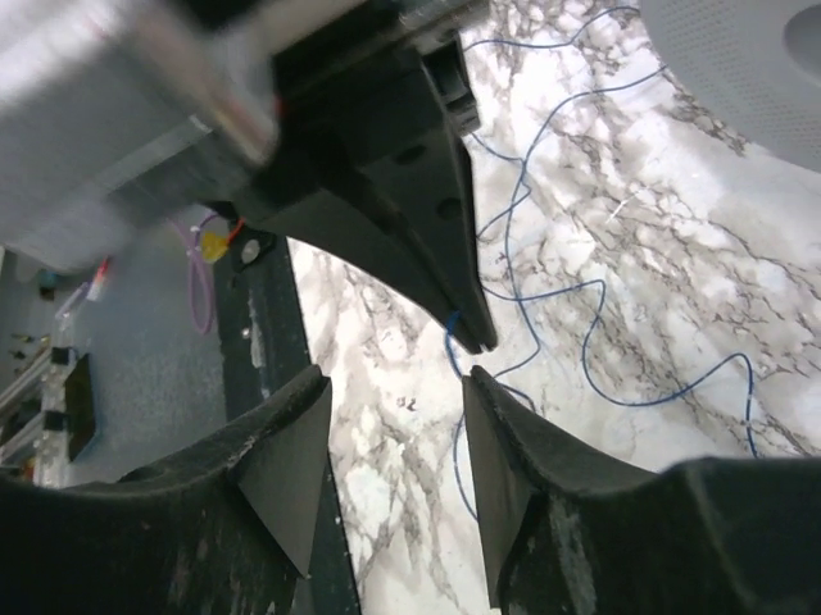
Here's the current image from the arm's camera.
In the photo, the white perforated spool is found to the right of the gripper.
